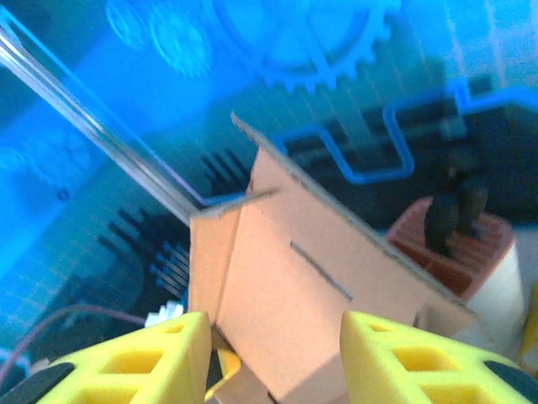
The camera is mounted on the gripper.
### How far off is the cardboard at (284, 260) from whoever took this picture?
25.7 cm

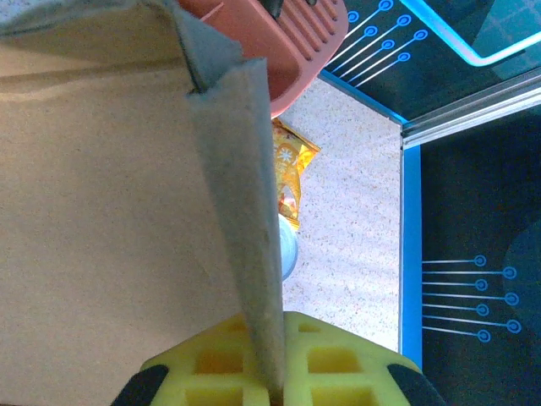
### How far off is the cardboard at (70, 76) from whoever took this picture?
14.6 cm

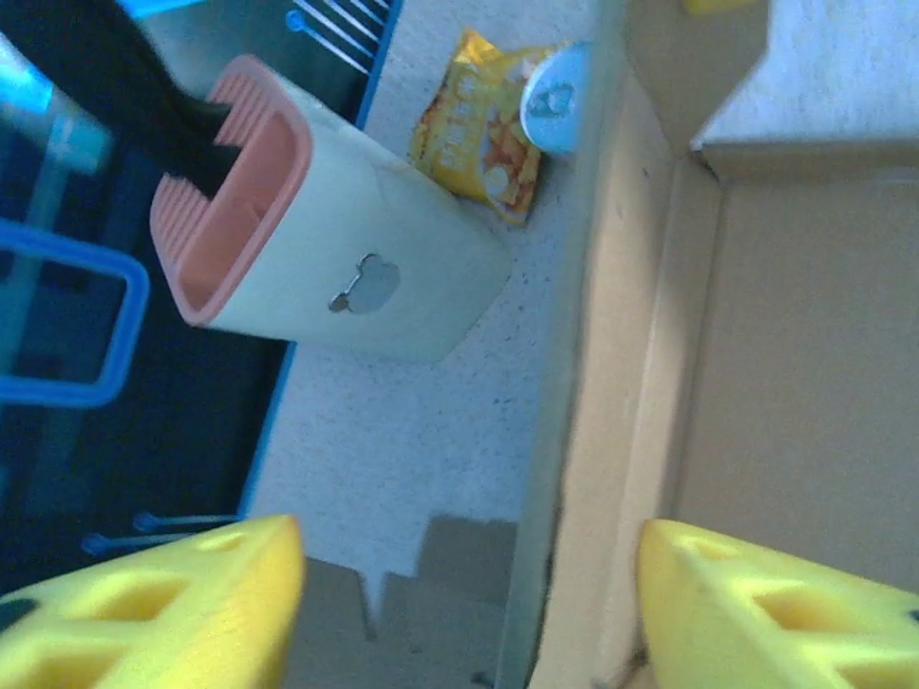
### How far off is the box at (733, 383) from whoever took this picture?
31.0 cm

